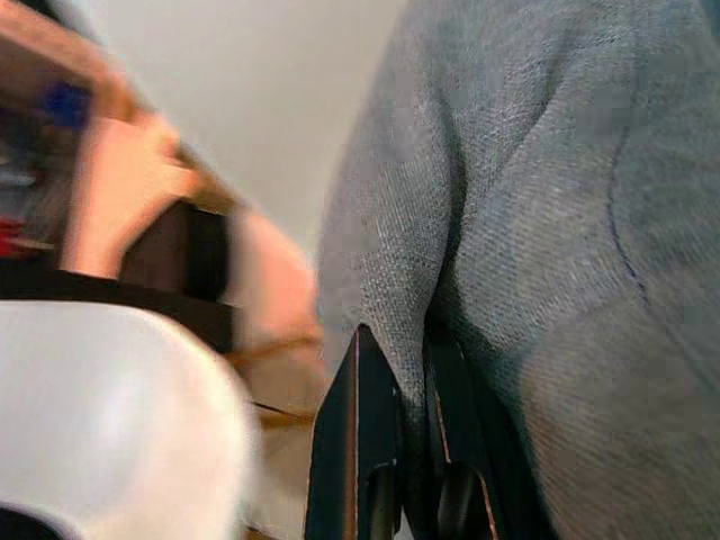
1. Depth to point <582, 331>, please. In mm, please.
80mm
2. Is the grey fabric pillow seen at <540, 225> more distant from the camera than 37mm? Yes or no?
yes
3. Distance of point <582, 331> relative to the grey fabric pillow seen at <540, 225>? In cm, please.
2.2cm
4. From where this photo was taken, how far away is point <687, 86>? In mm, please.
102mm
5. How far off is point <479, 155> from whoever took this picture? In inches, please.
4.2in
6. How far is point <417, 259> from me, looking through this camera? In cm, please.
9.9cm
